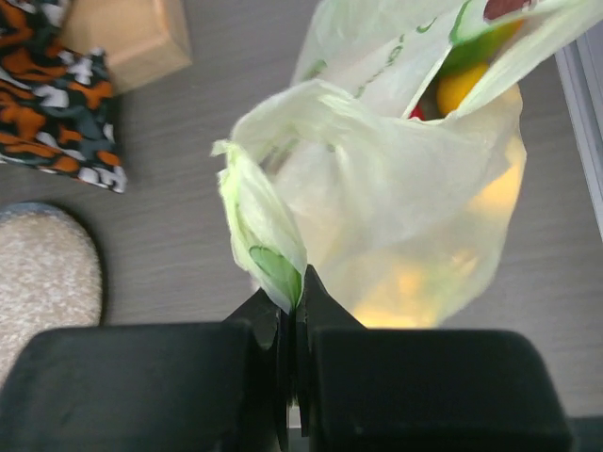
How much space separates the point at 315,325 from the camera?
8.2cm

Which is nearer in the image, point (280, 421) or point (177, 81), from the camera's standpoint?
point (280, 421)

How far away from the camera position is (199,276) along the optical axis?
17.92 inches

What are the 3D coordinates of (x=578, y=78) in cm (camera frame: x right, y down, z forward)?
(28.5, -15.2, 37.7)

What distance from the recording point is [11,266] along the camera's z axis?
0.520 meters

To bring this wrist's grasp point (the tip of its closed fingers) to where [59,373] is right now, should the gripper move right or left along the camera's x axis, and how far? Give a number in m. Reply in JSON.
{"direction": "left", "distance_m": 0.019}

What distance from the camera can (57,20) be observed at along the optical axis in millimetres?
539

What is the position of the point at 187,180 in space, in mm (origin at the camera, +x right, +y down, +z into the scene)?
(-148, -58, 475)

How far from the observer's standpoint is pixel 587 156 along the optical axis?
0.364 m

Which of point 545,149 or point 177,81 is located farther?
point 177,81

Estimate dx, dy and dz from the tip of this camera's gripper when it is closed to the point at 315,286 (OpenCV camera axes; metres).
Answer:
(0.007, 0.001, -0.037)

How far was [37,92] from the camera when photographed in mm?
458

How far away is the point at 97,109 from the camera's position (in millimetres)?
468

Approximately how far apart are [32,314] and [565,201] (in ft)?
2.185

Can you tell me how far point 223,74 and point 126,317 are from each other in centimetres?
34.0

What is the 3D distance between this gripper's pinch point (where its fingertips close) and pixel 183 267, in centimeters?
34.8

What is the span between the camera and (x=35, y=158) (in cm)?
36.5

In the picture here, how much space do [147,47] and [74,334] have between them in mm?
513

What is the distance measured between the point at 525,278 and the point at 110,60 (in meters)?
0.550

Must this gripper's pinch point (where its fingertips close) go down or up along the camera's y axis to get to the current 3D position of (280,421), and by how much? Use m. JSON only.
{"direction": "down", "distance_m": 0.021}

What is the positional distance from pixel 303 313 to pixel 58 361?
0.206 feet

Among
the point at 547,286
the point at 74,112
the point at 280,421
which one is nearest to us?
the point at 280,421

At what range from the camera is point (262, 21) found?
47.6cm

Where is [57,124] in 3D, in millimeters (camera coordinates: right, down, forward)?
(-294, -121, 438)

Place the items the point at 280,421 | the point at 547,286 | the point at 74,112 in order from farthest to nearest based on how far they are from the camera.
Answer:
the point at 74,112 > the point at 547,286 > the point at 280,421

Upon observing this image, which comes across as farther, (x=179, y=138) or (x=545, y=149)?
(x=179, y=138)

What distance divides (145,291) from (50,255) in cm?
15.8
